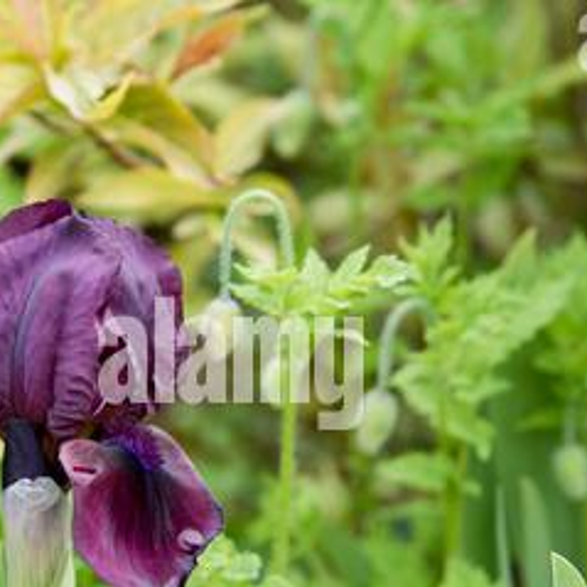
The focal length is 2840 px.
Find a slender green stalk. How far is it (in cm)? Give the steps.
Position in the image: (283, 362)
Opposite edges: (254, 190), (288, 563)
Span in pixels = sqrt((288 - 254)^2 + (563 - 190)^2) = 375 px
Actual span: about 10.0 cm
Depth = focal length * actual span / span in pixels = 2840 * 10.0 / 375 = 75.7 cm
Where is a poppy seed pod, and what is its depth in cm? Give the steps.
Position in the image: (377, 421)
Opposite edges: (367, 453), (386, 391)
Span in pixels = sqrt((386 - 367)^2 + (453 - 391)^2) = 65 px
Actual span: about 1.9 cm
Depth = focal length * actual span / span in pixels = 2840 * 1.9 / 65 = 83.0 cm
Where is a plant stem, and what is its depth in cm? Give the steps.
Position in the image: (286, 465)
Opposite edges: (281, 573), (288, 337)
Span in pixels = sqrt((288 - 281)^2 + (573 - 337)^2) = 236 px
Actual span: about 6.3 cm
Depth = focal length * actual span / span in pixels = 2840 * 6.3 / 236 = 75.8 cm
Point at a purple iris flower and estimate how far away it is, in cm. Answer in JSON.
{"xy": [60, 391], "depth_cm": 67.3}
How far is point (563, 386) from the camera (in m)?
0.864
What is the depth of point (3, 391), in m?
0.679
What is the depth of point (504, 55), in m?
1.020
